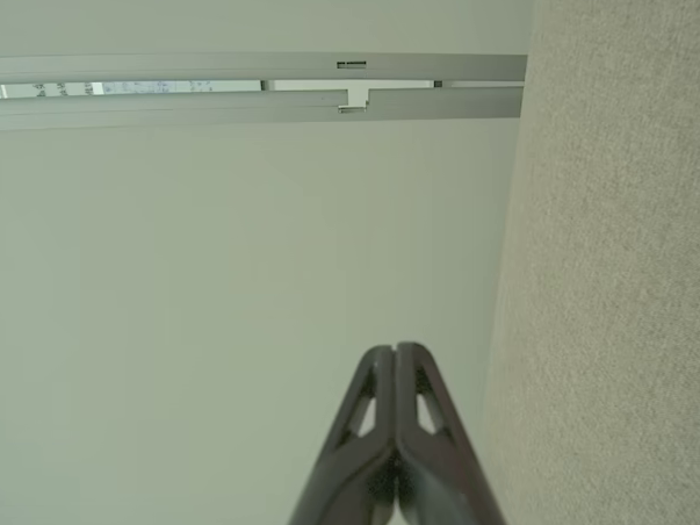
- What's the distance from my viewpoint to point 95,304?
A: 176.7 centimetres
B: 86.3 centimetres
C: 42.1 centimetres
D: 20.6 centimetres
- B: 86.3 centimetres
- Which is further off, point 219,22 or point 203,336?
A: point 219,22
B: point 203,336
- B: point 203,336
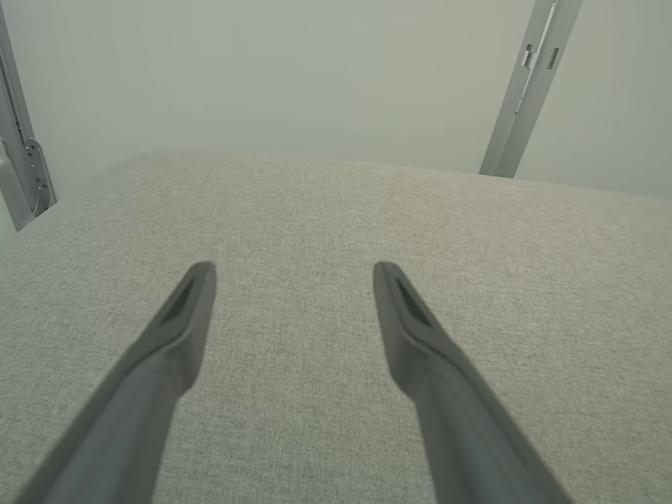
- What's the distance from my viewpoint to point 125,10?
A: 66.6 centimetres
B: 306.0 centimetres
C: 31.1 centimetres
D: 142.7 centimetres
- A: 66.6 centimetres
- Which is further off, point 336,395 or point 45,141?
A: point 45,141
B: point 336,395
- A: point 45,141
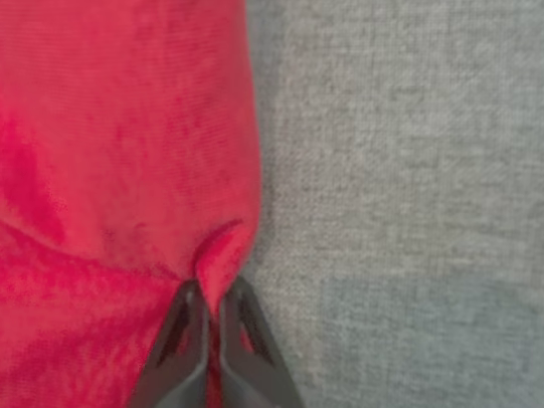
- What's the distance from my viewpoint to point 306,340?
A: 20.2 centimetres
B: 4.4 centimetres
C: 9.4 centimetres
- C: 9.4 centimetres
